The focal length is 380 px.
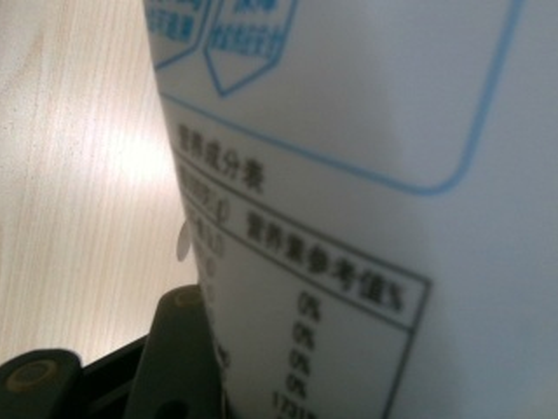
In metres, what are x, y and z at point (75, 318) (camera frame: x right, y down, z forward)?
(-0.122, 0.066, 0.234)

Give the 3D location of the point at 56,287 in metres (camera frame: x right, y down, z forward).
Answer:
(-0.120, 0.042, 0.211)

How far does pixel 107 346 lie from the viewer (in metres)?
0.281

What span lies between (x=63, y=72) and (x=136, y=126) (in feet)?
0.263

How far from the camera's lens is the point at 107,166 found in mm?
236

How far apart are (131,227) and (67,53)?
0.134 meters

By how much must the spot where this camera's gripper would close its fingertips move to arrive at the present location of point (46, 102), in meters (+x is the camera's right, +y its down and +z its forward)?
(-0.120, -0.055, 0.065)

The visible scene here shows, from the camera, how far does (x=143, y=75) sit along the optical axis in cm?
26.0

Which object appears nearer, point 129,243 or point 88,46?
point 88,46

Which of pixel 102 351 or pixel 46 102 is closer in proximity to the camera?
pixel 46 102

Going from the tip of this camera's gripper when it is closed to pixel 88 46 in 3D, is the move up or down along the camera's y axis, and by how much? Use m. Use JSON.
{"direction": "up", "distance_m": 0.090}

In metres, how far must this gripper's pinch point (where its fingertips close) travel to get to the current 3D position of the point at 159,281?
0.287

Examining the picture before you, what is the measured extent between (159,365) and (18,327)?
0.161 meters

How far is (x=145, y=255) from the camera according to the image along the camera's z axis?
0.321 meters

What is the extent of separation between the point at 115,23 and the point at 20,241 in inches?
5.08

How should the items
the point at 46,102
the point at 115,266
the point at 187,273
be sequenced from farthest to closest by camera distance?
the point at 187,273, the point at 115,266, the point at 46,102

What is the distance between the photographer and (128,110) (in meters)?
0.248

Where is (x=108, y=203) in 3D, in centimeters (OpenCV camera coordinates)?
(-10.8, -0.4, 24.7)

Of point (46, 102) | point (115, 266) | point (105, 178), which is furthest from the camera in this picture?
point (115, 266)

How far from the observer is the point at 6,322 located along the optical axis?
17.8 cm

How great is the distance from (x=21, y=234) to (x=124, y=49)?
0.122 m

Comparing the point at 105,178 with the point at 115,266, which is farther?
the point at 115,266

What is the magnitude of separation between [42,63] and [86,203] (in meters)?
0.081

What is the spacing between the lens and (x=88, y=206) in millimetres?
225

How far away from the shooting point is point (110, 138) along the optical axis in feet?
0.770

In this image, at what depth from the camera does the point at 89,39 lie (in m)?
0.198
